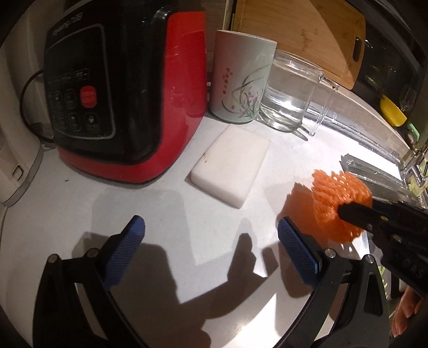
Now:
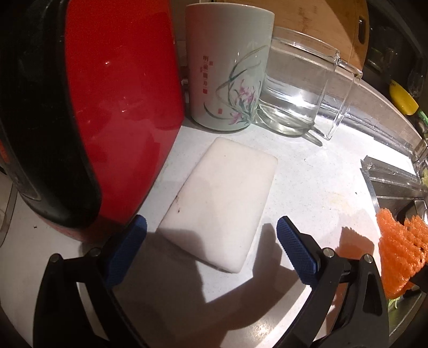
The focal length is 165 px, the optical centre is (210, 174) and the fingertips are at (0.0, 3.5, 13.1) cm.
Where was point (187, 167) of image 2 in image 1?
[208, 140]
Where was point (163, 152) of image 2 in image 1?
[190, 132]
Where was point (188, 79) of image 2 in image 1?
[212, 82]
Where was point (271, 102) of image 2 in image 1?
[269, 106]
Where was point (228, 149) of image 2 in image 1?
[237, 131]
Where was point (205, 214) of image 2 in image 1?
[222, 165]
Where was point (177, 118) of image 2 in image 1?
[201, 109]
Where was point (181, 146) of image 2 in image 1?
[203, 129]
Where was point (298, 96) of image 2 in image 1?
[289, 102]
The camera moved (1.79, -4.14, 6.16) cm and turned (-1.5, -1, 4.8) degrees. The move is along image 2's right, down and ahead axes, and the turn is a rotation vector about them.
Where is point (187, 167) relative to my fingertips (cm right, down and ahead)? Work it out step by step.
Same point in image 1: (208, 140)
Lens distortion: small
With the camera's turn undone = (208, 140) rotated by (1.5, 1, -4.8) degrees = (208, 136)
Parallax in y = 136 - 167 = -31 px
Pixels from centre = 136 - 174 = -38 px
Depth = (focal length * move down - pixels from centre * move ahead) / parallax = (165 * (-4.14) - (-38) * 6.16) / (-31) = (-683.1 - (-234.08)) / (-31) = -449.02 / (-31) = 14.5 cm
Right of the camera = (x - centre x) * depth / focal length = (187 - 210) * 14.5 / 165 = -2.0 cm
Down from the camera = (y - centre y) * depth / focal length = (167 - 174) * 14.5 / 165 = -0.6 cm
From the fingertips = (right, down, depth) - fingertips = (-2.0, -0.6, 14.5) - (0.0, 3.5, 13.1) = (-2.0, -4.1, 1.4) cm
Between the fingers? no
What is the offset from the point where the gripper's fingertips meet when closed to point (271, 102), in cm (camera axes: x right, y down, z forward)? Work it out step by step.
Same point in image 1: (269, 106)
Lens distortion: too large to triangulate
Depth by eye: about 18.1 cm
Right of the camera: about 7.5 cm
Down from the camera: about -8.9 cm
From the fingertips = (right, down, depth) - fingertips = (7.5, -8.9, 18.1) - (0.0, 3.5, 13.1) = (7.5, -12.4, 5.0) cm
Between the fingers? no
